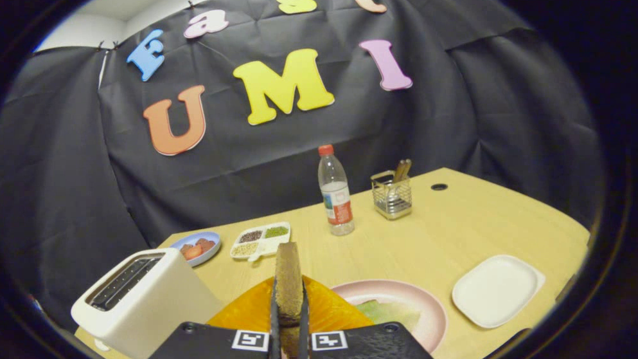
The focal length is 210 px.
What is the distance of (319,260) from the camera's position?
1.281ft

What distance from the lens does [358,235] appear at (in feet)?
1.51

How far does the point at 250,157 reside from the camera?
2.593 ft

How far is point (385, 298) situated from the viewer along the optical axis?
229 millimetres

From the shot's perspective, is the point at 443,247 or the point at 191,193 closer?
the point at 443,247

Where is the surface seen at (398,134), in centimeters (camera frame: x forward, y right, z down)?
(85.4, 35.4, -23.0)

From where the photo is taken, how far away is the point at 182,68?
0.66 m

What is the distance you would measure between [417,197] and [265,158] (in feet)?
1.90

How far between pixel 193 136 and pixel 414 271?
901 mm

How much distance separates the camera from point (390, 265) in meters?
0.32

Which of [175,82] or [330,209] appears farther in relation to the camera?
[175,82]

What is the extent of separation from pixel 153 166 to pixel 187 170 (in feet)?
0.63

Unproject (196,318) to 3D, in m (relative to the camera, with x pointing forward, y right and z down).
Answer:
(0.166, -0.149, 0.204)

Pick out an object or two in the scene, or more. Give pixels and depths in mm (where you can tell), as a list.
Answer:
- white tray (497, 290)
- wire holder (392, 196)
- wooden table (426, 232): 382 mm
- white toaster (141, 299)
- water bottle (336, 191)
- pink plate (426, 309): 180 mm

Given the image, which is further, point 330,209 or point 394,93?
point 394,93

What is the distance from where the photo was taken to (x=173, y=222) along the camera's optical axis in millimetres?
766

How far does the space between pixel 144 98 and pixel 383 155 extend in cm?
116.8

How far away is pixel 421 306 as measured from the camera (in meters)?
0.19
